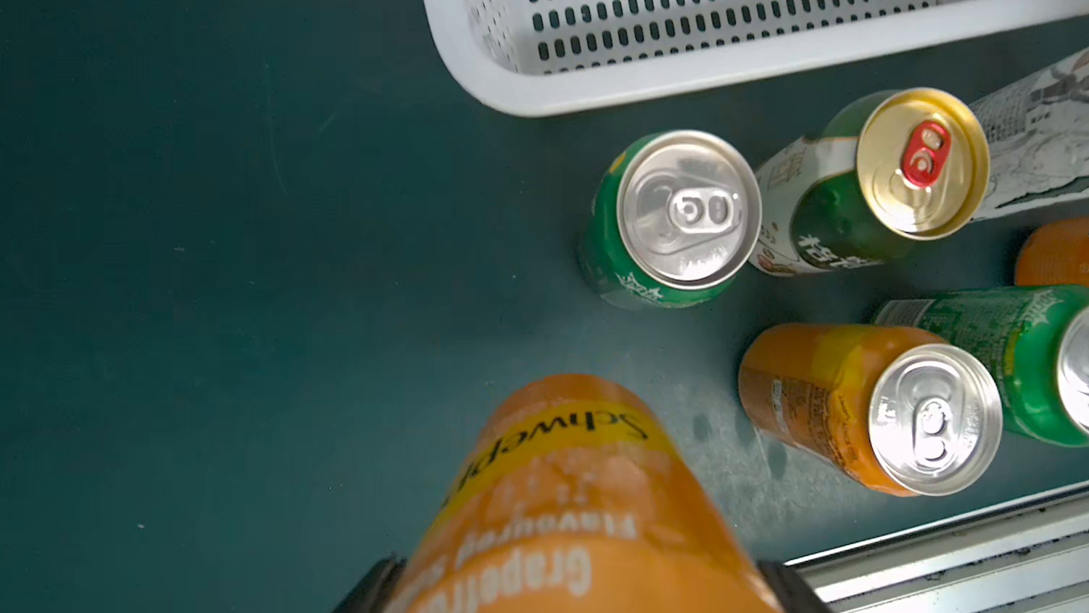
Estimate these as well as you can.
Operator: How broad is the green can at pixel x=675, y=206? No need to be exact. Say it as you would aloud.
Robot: Six centimetres.
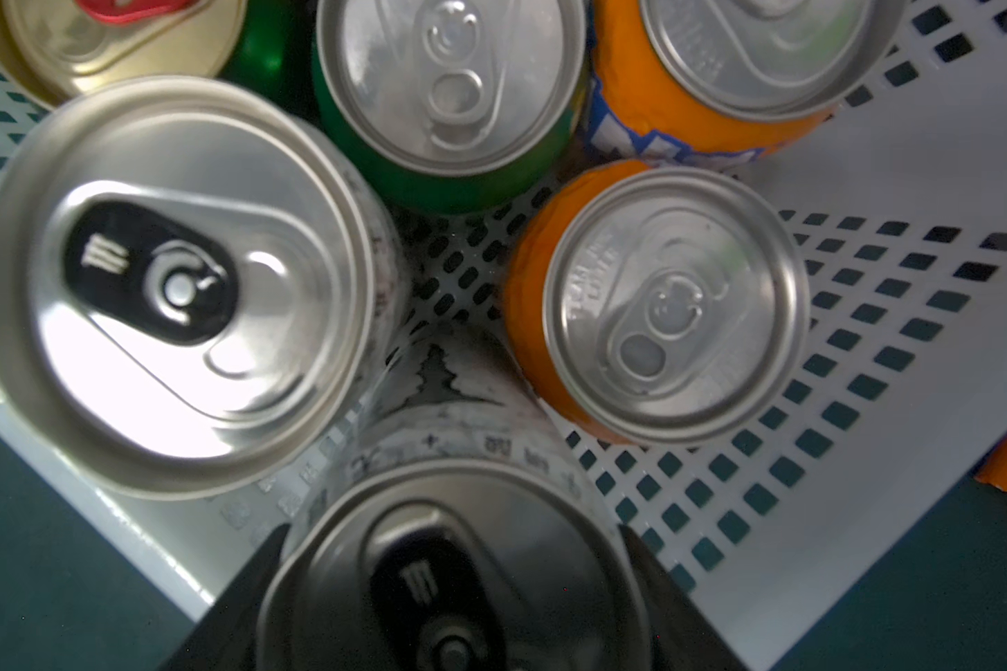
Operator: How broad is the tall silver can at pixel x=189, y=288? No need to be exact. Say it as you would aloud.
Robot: Five centimetres.
